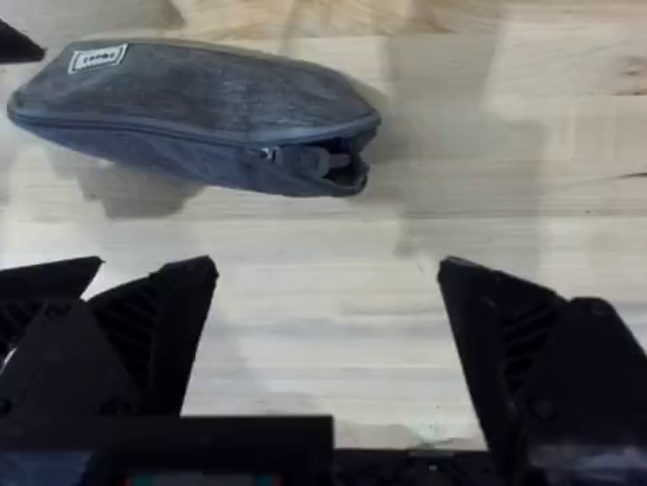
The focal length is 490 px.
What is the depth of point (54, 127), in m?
0.290
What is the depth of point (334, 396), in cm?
46.6
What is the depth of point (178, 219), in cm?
40.6
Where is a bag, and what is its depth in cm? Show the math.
Location: (248, 120)
Opposite edges: (29, 81), (367, 143)
Apparent size = √((367 − 29)² + (143 − 81)²) = 344 px
True size ≈ 21.3 cm
Depth = focal length × true size / apparent size = 490 × 21.3 / 344 = 30.3 cm
